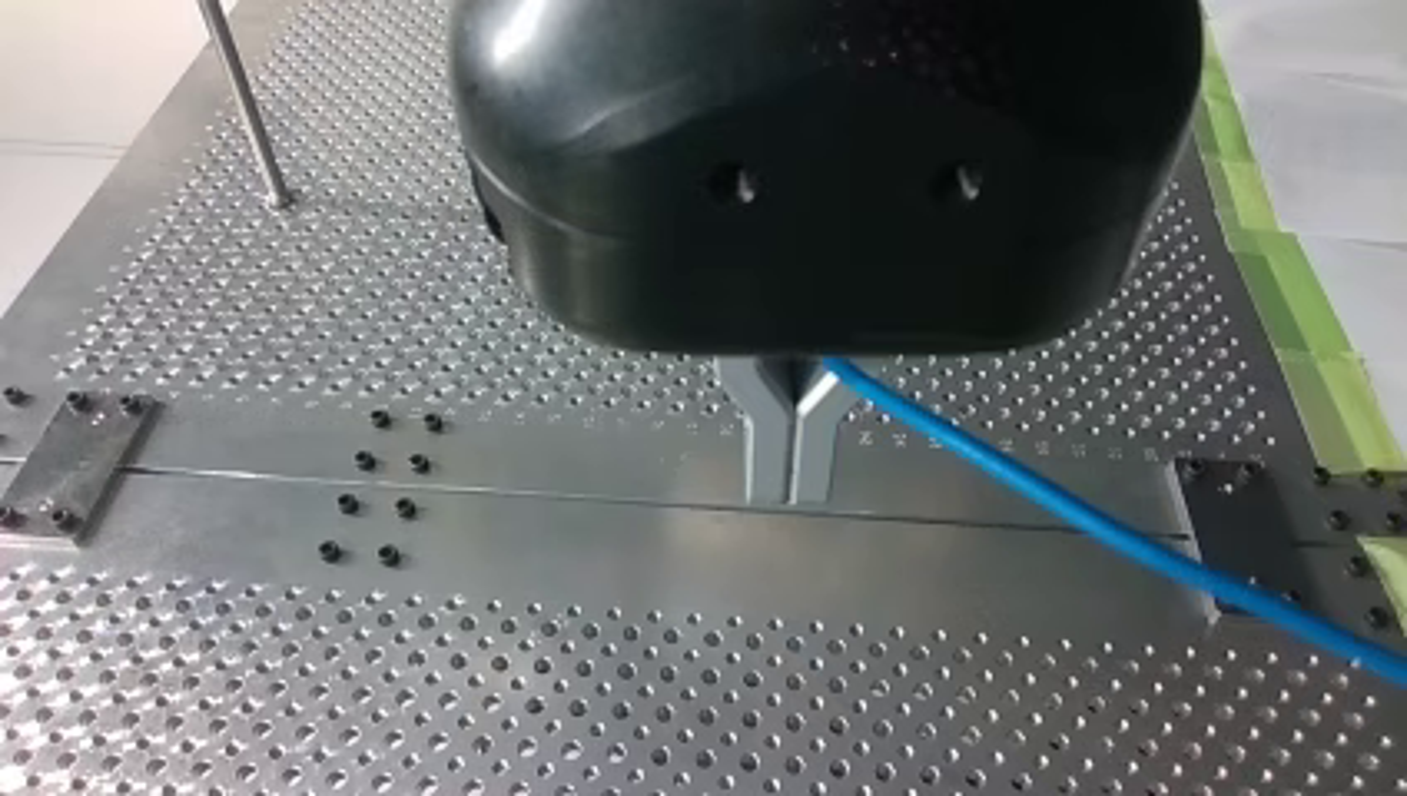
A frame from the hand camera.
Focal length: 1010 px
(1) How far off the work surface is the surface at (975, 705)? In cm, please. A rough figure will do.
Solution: 0 cm
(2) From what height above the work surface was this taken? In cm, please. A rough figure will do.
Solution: 44 cm
